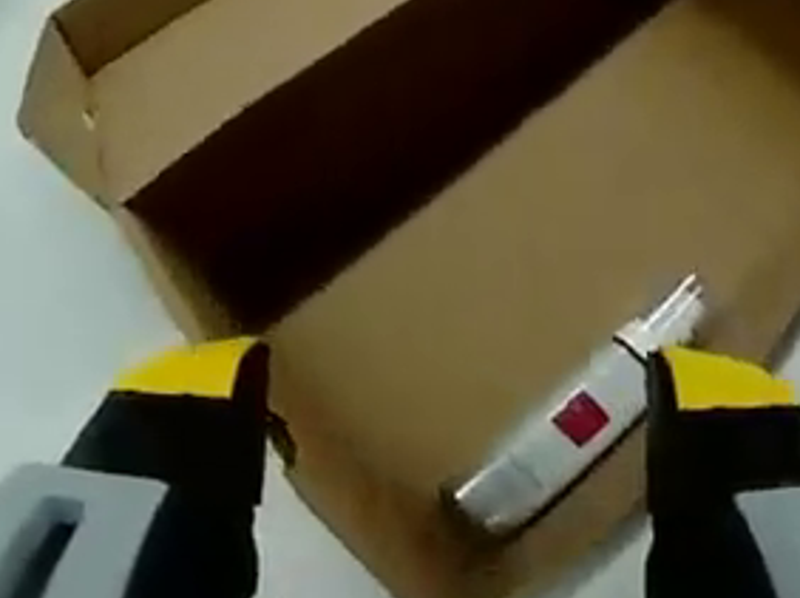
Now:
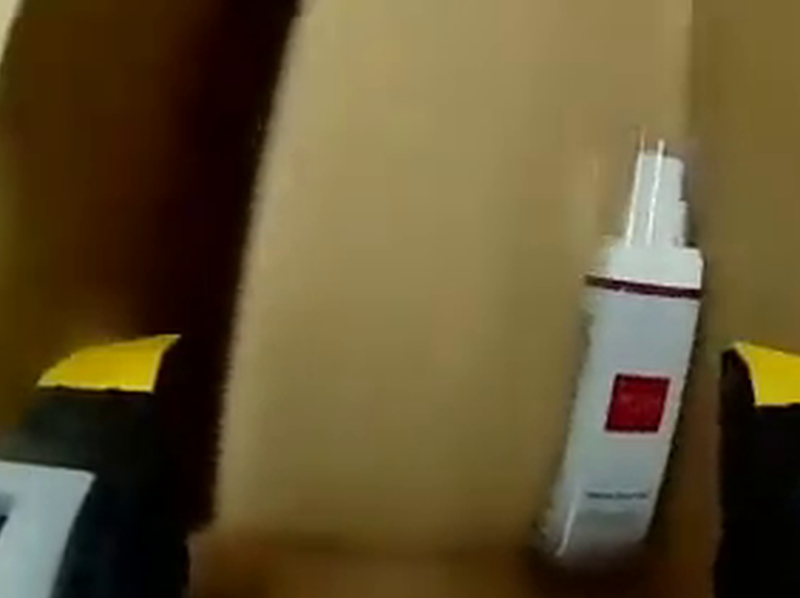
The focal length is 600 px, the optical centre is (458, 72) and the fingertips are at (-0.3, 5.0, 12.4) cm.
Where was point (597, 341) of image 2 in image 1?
[584, 373]
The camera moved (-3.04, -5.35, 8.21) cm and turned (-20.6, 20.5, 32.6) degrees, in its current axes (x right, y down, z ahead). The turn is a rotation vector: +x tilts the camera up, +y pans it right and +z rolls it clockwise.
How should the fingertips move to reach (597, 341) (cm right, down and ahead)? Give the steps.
Same point in image 1: (584, 373)
Lens distortion: noticeable, but triangulation still works here
With the camera's turn undone = (584, 373) rotated by (20.6, -20.5, -32.6) degrees = (443, 95)
Disparity in y = 95 − 341 = -246 px
Pixels from centre = 95 − 72 = 23 px
Depth = (focal length × move down − pixels from centre × move ahead) ÷ disparity = (600 × (-5.35) − 23 × 8.21) ÷ (-246) = (-3210 − 188.83) ÷ (-246) = -3398.83 ÷ (-246) = 13.8 cm
Right of the camera ≈ 3.5 cm
Down from the camera ≈ 6.8 cm
From the fingertips = (right, down, depth) − fingertips = (3.5, 6.8, 13.8) − (-0.3, 5.0, 12.4) = (3.8, 1.8, 1.4) cm
Between the fingers? maybe
